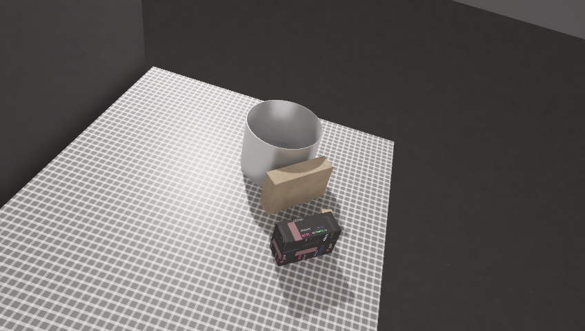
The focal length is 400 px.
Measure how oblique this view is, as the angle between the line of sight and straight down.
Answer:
47°.
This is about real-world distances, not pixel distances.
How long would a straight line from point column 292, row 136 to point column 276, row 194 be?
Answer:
8.8 inches.
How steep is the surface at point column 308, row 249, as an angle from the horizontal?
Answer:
90°.
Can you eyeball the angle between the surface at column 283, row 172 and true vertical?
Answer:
90°.
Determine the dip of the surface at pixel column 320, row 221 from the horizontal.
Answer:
0°.
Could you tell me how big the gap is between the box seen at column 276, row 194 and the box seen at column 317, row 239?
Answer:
2.8 inches.
